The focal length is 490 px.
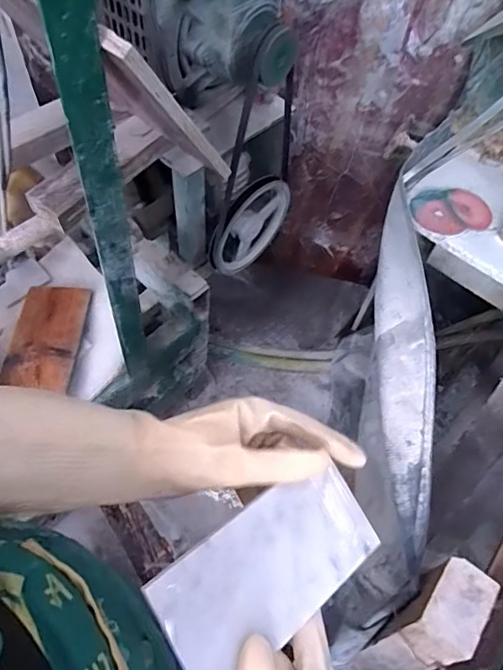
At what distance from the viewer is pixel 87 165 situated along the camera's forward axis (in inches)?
20.38

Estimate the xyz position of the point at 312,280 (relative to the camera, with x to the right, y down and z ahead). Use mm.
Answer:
(202, -182, 1617)

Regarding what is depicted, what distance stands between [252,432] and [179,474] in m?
0.060

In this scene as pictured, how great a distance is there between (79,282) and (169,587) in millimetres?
859

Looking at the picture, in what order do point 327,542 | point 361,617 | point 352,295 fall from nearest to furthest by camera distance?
point 327,542 → point 361,617 → point 352,295

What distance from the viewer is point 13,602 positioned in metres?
0.290

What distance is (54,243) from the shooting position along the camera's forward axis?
3.350 ft

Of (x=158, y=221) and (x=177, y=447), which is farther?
(x=158, y=221)

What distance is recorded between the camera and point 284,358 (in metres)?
1.462

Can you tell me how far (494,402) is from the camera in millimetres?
793

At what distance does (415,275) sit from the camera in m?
0.768

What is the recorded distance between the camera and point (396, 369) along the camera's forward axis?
720 millimetres

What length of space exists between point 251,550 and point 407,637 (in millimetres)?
319

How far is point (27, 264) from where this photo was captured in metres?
1.019

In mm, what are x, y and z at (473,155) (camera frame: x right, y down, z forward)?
(411, -333, 894)

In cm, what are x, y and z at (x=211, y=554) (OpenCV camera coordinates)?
(-2.4, 13.1, 30.0)

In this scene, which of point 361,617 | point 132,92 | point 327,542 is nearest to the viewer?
point 327,542

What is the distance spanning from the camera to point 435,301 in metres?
1.522

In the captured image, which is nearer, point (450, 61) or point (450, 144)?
point (450, 144)

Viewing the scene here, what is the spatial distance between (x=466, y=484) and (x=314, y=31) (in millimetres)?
884

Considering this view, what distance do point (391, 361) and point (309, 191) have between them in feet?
2.332

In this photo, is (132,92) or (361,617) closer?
(361,617)

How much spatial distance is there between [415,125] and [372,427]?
2.178 feet
